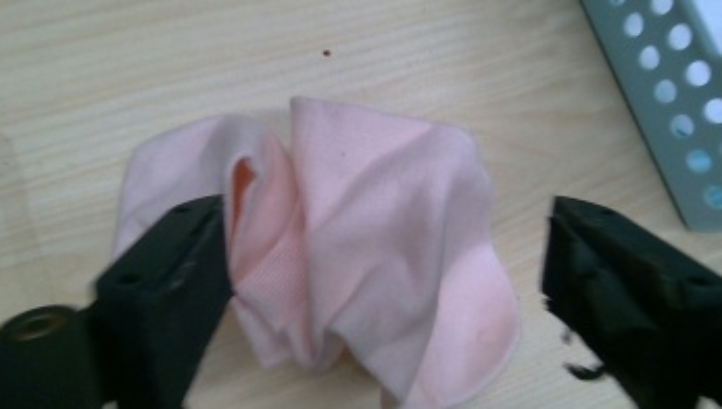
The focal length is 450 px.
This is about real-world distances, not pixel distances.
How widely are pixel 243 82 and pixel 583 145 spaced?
14.8 centimetres

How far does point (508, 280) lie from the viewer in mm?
182

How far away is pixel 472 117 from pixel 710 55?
83 mm

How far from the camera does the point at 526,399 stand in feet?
0.582

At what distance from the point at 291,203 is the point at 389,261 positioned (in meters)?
0.037

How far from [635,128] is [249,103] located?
0.169 metres

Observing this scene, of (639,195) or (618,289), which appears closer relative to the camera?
(618,289)

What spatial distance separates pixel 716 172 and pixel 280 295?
0.544 ft

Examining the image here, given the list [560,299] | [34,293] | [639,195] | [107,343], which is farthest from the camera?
[639,195]

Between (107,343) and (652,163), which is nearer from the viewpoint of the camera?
(107,343)

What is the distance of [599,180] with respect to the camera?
19.7cm

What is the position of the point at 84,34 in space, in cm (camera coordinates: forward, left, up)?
(18.4, 11.5, 7.1)

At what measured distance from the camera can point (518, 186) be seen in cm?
19.2

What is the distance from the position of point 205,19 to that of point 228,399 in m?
0.154

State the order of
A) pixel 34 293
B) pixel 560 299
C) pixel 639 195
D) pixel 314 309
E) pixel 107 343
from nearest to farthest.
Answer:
pixel 107 343, pixel 560 299, pixel 314 309, pixel 34 293, pixel 639 195

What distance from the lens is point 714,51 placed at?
156 millimetres

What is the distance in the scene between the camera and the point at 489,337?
0.584 feet

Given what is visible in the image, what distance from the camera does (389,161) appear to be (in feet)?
0.438

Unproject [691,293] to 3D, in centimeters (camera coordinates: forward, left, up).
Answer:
(6.6, -4.7, -1.3)

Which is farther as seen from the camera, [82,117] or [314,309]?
[82,117]

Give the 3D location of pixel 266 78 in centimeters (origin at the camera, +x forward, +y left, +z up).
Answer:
(18.9, 4.0, 5.3)

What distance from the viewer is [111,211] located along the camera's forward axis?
0.566 feet

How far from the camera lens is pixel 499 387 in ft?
0.581
